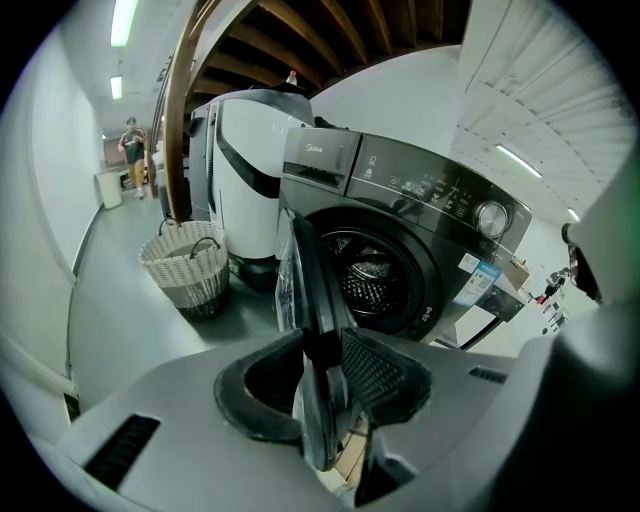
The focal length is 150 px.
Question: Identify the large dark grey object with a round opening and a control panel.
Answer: It is a front-loading washing machine.

Question: Do you think the point at 373,224 or the washing machine at pixel 440,229 is closer to the camera?
Answer: the washing machine at pixel 440,229

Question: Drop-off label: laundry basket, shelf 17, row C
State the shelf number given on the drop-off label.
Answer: Shelf 17

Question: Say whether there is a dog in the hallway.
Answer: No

Question: Which of the point at 238,151 and the point at 451,185 is at the front, depth-wise?
Answer: the point at 451,185

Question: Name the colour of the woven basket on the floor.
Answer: White or off-white

